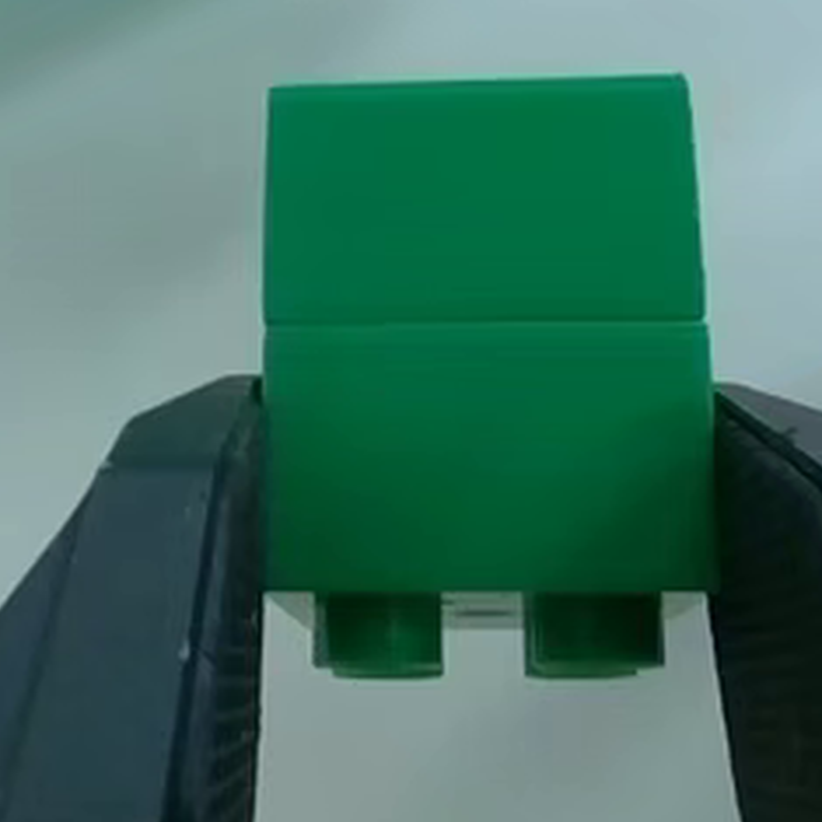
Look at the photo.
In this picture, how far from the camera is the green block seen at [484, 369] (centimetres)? 9.3
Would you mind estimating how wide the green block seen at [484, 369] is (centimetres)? 3.0
